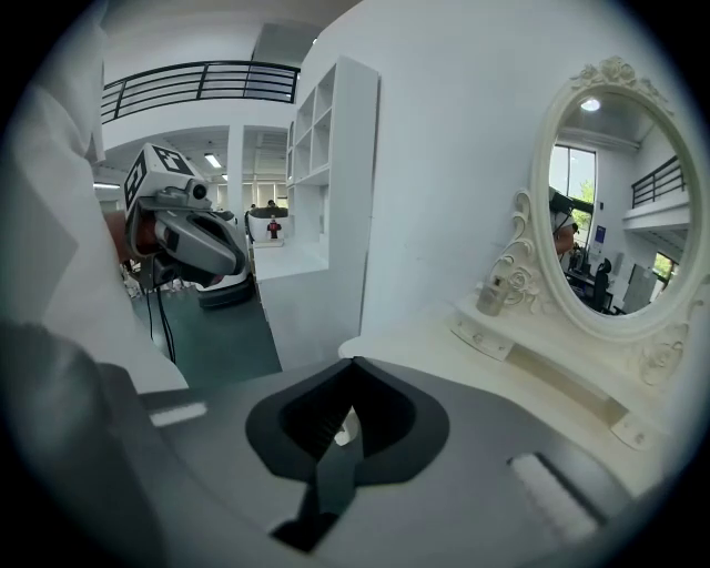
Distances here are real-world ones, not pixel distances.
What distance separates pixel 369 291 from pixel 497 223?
0.819 m

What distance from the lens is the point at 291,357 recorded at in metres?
1.049

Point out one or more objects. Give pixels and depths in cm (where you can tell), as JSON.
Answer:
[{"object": "oval mirror", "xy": [620, 211]}, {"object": "bottle", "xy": [496, 291], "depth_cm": 37.3}]

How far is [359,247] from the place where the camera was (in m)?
1.031

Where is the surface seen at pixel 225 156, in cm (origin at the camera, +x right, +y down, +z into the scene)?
(-330.5, -314.8, 305.2)

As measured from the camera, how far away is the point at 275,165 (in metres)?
4.056

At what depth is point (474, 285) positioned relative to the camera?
54.2 centimetres

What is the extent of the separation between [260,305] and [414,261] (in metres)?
1.949

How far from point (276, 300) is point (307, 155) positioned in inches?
50.39

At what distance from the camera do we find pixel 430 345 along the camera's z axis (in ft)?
1.481

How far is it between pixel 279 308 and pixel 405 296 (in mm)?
690

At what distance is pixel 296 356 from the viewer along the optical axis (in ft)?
3.506

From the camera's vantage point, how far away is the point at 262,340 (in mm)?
1444

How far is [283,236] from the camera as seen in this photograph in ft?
5.657

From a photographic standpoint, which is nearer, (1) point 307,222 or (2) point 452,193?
(2) point 452,193

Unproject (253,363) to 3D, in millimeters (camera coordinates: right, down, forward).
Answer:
(-851, 695, 1192)

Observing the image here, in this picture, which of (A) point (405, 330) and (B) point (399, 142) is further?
(B) point (399, 142)

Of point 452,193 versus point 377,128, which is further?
point 377,128
